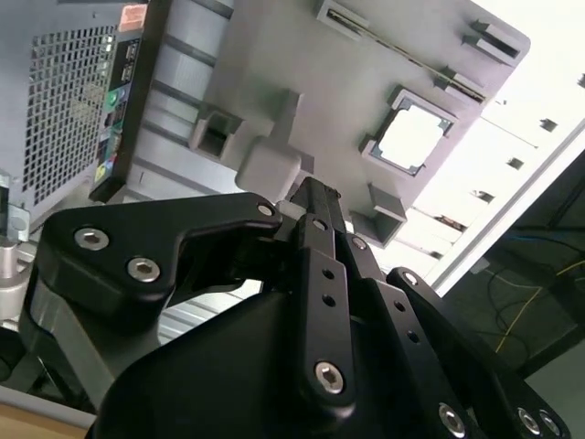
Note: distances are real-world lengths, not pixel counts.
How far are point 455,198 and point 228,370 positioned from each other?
0.340m

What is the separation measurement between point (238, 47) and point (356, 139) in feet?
0.412

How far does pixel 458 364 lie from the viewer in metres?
0.094

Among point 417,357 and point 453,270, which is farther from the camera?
point 453,270

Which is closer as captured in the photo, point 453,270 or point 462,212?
point 462,212

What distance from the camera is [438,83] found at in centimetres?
29.0

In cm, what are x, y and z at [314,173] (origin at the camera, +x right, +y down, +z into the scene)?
(2.2, -4.2, 34.2)

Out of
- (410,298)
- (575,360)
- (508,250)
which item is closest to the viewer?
(410,298)

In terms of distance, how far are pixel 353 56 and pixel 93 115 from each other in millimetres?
202

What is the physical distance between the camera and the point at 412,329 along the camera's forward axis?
0.086 metres

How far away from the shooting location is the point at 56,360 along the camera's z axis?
0.257 feet

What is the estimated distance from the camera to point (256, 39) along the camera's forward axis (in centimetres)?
28.6

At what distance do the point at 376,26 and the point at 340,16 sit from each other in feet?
0.119

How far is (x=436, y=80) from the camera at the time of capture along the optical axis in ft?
0.955

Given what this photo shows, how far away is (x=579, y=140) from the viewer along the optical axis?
1.034 ft

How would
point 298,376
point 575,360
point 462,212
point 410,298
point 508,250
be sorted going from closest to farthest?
1. point 298,376
2. point 410,298
3. point 462,212
4. point 508,250
5. point 575,360

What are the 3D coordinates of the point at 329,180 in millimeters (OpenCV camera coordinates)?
(36, -35, 345)

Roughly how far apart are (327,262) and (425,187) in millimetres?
281

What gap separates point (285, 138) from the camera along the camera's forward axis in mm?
208

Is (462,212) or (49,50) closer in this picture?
(49,50)

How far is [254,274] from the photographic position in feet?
0.365

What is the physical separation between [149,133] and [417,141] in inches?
9.52

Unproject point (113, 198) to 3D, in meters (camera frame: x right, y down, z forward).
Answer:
(-0.164, -0.017, 0.333)
